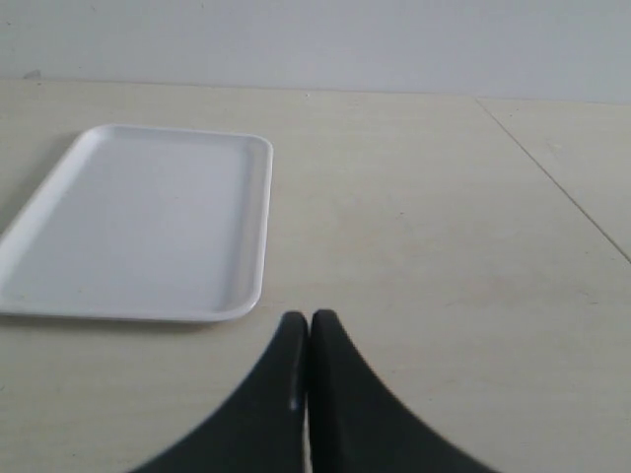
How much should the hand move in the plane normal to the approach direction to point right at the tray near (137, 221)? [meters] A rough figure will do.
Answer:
0.15m left, 0.08m down.
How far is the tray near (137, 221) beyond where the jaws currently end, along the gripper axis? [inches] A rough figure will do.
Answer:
11in.
